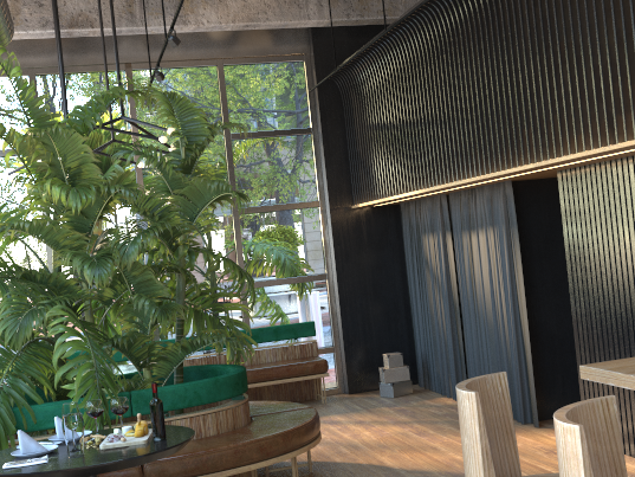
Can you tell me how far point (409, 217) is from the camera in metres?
11.2

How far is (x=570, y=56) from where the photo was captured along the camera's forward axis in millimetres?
6275

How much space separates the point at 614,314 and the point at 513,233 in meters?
1.58

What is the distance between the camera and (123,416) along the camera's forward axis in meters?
6.95

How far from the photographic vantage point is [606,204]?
7027 millimetres

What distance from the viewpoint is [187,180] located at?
7.53 metres

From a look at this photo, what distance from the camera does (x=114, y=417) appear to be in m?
6.94

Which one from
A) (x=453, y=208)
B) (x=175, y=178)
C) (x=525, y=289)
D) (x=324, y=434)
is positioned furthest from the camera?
(x=453, y=208)

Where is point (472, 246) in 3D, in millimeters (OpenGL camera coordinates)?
(1411, -75, -9473)

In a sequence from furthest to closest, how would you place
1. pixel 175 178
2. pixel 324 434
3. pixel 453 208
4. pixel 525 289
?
pixel 453 208, pixel 324 434, pixel 525 289, pixel 175 178

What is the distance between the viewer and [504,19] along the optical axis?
7.16 meters

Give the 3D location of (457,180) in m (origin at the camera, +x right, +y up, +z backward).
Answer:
(1.13, 0.47, -8.43)

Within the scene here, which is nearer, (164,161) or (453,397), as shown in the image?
(164,161)

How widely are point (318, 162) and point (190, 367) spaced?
4106 millimetres

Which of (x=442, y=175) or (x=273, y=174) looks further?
(x=273, y=174)

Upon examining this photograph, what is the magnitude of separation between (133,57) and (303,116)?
1925 millimetres

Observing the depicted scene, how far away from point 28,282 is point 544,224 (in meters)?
4.13

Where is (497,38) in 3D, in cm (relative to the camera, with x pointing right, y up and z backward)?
(127, 142, -736)

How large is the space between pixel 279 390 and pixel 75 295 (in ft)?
15.1

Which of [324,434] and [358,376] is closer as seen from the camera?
[324,434]

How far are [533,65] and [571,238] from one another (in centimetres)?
147

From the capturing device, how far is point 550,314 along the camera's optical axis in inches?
344

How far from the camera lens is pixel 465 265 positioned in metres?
9.67
